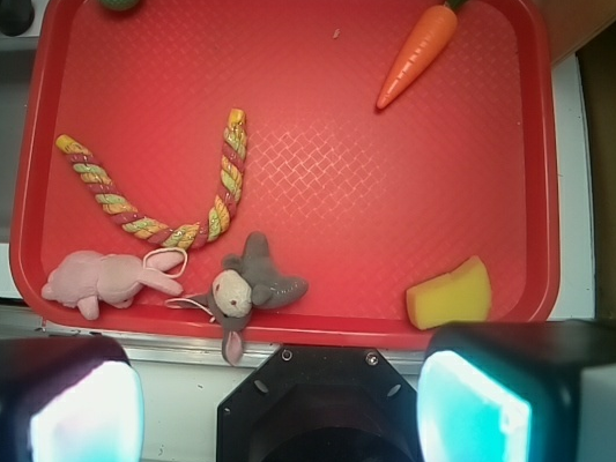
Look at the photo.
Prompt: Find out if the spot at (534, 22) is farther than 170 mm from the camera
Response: Yes.

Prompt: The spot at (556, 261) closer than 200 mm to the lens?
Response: No.

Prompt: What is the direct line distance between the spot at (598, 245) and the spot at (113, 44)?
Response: 435 mm.

